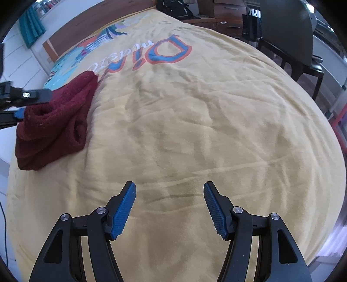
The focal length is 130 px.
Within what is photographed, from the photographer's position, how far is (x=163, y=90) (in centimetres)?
20.2

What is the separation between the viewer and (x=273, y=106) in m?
0.152

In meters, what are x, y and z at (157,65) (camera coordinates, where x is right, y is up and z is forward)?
(-0.030, 0.180, 0.248)

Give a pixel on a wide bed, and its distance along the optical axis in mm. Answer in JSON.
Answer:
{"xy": [195, 134], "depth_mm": 158}

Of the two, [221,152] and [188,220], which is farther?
[221,152]

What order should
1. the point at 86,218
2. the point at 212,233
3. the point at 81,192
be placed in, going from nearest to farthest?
1. the point at 86,218
2. the point at 212,233
3. the point at 81,192

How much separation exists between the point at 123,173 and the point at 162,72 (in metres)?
0.196

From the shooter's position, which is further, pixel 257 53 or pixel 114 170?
pixel 257 53

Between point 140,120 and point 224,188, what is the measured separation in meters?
0.139

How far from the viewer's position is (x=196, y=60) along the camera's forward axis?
237 millimetres

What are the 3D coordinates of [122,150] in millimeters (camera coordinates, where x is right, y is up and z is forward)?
(-65, -3, 170)

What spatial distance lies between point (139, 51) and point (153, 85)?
24.0 cm

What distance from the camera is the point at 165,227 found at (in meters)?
0.123

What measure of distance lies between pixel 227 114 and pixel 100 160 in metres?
0.181

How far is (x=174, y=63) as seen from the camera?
0.801 feet

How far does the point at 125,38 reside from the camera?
0.530m

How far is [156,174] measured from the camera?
0.489 ft

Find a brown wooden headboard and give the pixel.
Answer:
(72, 35)

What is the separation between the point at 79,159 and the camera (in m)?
0.181
